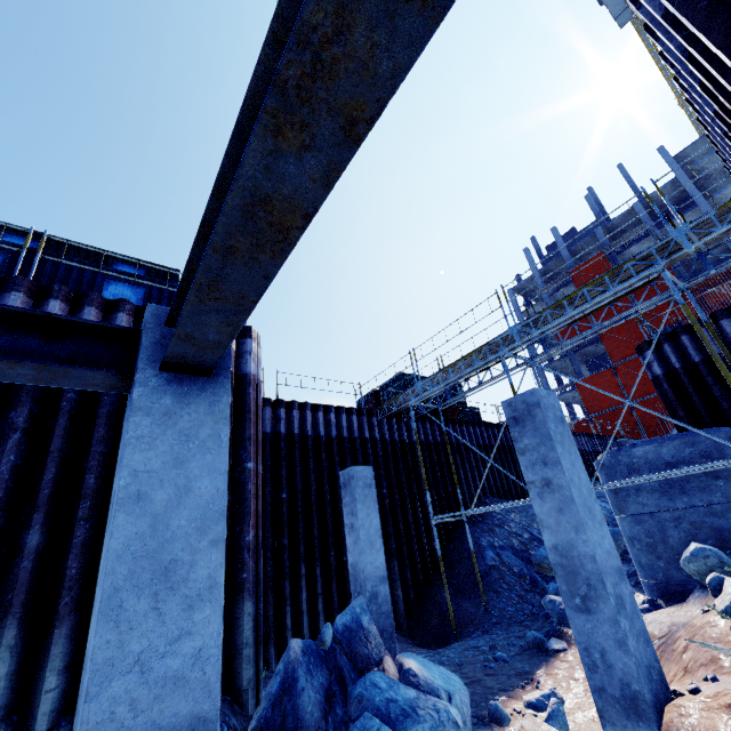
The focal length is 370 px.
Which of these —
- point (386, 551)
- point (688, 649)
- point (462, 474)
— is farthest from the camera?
point (462, 474)

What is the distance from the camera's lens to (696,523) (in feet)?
26.8

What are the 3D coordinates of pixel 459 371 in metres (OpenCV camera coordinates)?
(3.30, 0.22, 12.78)

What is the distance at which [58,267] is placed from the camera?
9.12m

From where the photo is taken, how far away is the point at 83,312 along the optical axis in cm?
670

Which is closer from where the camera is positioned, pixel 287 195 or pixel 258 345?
pixel 287 195

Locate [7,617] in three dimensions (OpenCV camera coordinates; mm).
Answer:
(-4558, 3206, 4652)

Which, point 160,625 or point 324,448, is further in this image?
point 324,448

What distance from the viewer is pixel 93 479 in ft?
18.8

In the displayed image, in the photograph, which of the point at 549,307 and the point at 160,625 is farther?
the point at 549,307

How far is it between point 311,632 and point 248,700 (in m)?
5.23

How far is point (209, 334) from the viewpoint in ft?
7.10

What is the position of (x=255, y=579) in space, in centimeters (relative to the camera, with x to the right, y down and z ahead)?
(-196, 382, 651)

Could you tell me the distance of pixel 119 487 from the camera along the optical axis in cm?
208

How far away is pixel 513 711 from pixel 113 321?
9629mm

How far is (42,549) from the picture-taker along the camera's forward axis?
513 centimetres

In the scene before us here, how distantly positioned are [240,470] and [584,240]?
48.6 m

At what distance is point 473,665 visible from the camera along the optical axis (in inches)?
316

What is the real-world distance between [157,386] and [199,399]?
0.27 m

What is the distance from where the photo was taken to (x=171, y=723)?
70.7 inches

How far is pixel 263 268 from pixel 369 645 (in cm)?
598

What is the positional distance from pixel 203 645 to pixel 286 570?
31.7 ft

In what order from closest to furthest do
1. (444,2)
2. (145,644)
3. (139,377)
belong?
(444,2) → (145,644) → (139,377)
